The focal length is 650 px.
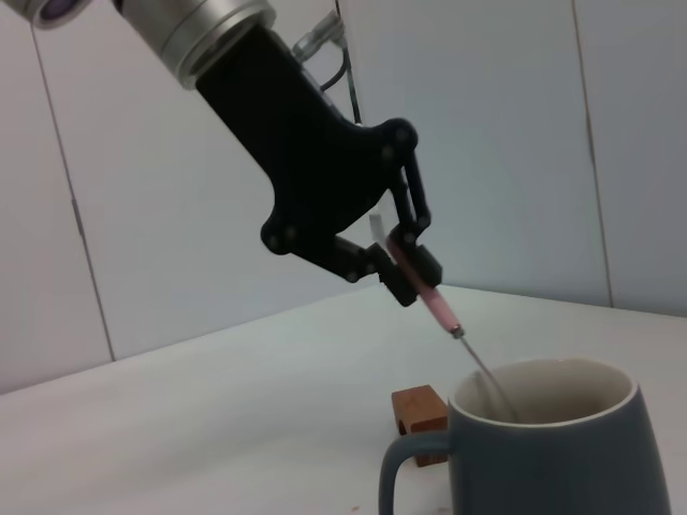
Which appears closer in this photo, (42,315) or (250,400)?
(250,400)

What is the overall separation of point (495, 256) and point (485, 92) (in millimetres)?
205

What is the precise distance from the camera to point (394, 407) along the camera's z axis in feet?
1.52

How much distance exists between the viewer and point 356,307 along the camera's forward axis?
888 millimetres

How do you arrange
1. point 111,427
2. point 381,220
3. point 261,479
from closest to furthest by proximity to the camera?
point 261,479 → point 111,427 → point 381,220

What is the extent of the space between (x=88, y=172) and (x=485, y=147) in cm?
48.9

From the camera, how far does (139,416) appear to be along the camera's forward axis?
0.60 metres

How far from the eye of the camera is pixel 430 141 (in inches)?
35.21

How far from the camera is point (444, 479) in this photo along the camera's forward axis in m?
0.39

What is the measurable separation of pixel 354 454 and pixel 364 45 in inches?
27.45

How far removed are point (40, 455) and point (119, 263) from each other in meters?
0.33

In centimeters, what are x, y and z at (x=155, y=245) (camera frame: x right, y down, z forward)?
(-25.4, -1.8, 84.7)

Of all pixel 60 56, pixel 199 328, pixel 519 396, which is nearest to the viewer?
pixel 519 396

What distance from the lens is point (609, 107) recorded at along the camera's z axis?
2.114 ft

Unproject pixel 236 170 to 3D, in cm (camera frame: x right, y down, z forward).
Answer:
(-15.8, -12.3, 90.0)

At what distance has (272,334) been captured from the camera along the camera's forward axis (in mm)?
822

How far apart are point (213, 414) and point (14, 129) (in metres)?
0.44

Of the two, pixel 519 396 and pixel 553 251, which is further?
pixel 553 251

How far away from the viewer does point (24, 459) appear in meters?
0.54

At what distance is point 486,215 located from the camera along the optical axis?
2.731 ft

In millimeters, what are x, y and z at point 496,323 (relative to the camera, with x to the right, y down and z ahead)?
(156, 69, 698)

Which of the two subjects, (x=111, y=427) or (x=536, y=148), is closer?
(x=111, y=427)

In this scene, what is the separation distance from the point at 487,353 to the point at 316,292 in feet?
1.34
